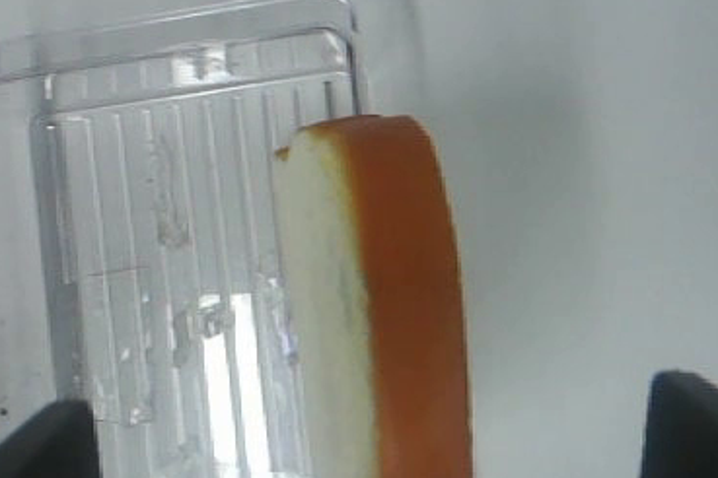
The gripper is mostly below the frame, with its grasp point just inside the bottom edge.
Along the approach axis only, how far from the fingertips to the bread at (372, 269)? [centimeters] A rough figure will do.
The bread at (372, 269): 7 cm.
